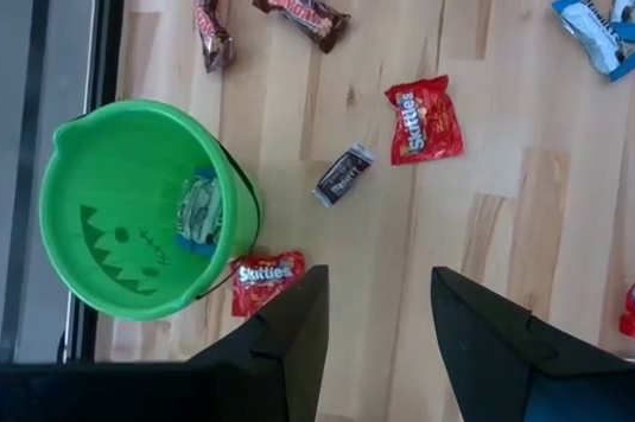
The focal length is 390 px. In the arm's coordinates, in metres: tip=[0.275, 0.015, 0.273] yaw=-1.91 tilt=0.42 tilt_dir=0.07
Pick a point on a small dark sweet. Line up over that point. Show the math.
Small dark sweet: at (323, 23)
Spot straight below the gripper: (407, 244)
Offset right in the picture ≈ -0.079 m
Offset up in the picture ≈ 0.218 m
Picture right, in the arm's axes = (cos(yaw), sin(yaw)) = (cos(-1.91), sin(-1.91)) = (-0.333, -0.943)
Picture up, in the arm's axes = (-sin(yaw), cos(yaw)) = (0.943, -0.333)
Move = offset right × picture right + offset up × picture up = -0.079 × (-0.333, -0.943) + 0.218 × (0.943, -0.333) = (0.232, 0.002) m
Target = tip + move = (0.275, 0.015) + (0.232, 0.002) = (0.507, 0.017) m
Length of the move = √(0.232² + 0.002²) = 0.232 m
Already lined up (within 0.02 m)? 0.232 ≥ 0.02, so no
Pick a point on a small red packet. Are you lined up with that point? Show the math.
Small red packet: at (429, 133)
Spot straight below the gripper: (407, 244)
Offset right in the picture ≈ 0.022 m
Offset up in the picture ≈ 0.107 m
Picture right, in the arm's axes = (cos(yaw), sin(yaw)) = (cos(-1.91), sin(-1.91)) = (-0.333, -0.943)
Picture up, in the arm's axes = (-sin(yaw), cos(yaw)) = (0.943, -0.333)
Move = offset right × picture right + offset up × picture up = 0.022 × (-0.333, -0.943) + 0.107 × (0.943, -0.333) = (0.094, -0.056) m
Target = tip + move = (0.275, 0.015) + (0.094, -0.056) = (0.369, -0.041) m
Length of the move = √(0.094² + (-0.056)²) = 0.109 m
Lined up (within 0.02 m)? 0.109 ≥ 0.02, so no
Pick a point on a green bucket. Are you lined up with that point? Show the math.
Green bucket: at (133, 148)
Spot straight below the gripper: (407, 244)
Offset right in the picture ≈ -0.240 m
Offset up in the picture ≈ 0.088 m
Picture right, in the arm's axes = (cos(yaw), sin(yaw)) = (cos(-1.91), sin(-1.91)) = (-0.333, -0.943)
Picture up, in the arm's axes = (-sin(yaw), cos(yaw)) = (0.943, -0.333)
Move = offset right × picture right + offset up × picture up = -0.240 × (-0.333, -0.943) + 0.088 × (0.943, -0.333) = (0.163, 0.197) m
Target = tip + move = (0.275, 0.015) + (0.163, 0.197) = (0.438, 0.212) m
Length of the move = √(0.163² + 0.197²) = 0.256 m
Lined up (within 0.02 m)? 0.256 ≥ 0.02, so no
